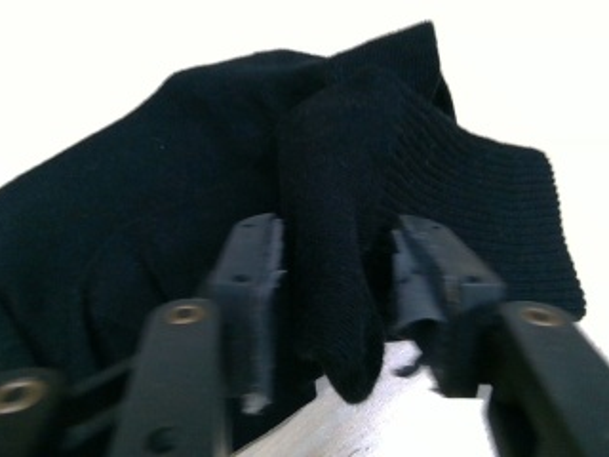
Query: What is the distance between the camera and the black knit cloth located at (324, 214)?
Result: 0.100 metres.
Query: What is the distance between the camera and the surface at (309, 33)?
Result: 0.191 metres.
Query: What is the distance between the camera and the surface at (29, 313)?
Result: 0.123 metres.
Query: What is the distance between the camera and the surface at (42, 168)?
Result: 0.149 metres.
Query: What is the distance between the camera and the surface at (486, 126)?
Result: 0.181 metres.
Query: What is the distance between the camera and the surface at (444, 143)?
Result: 0.124 metres.
